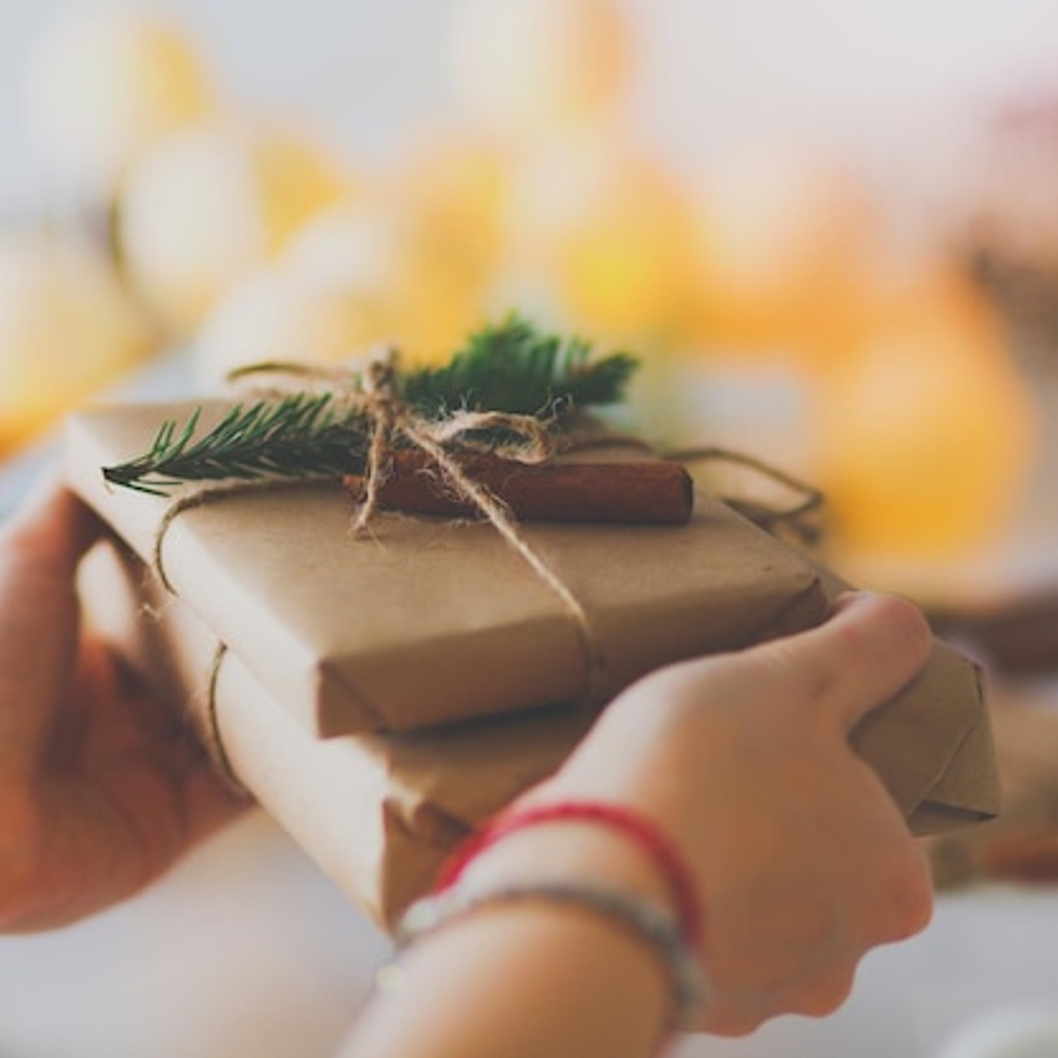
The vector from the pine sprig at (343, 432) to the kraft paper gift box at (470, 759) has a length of 10.1 cm.
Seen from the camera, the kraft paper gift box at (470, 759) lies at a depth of 49.6 cm.
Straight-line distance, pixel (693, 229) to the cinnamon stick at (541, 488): 54.5 cm.
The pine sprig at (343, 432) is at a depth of 56.5 cm.
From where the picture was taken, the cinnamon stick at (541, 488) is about 54.1 cm away.
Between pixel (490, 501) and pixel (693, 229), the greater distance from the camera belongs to pixel (693, 229).
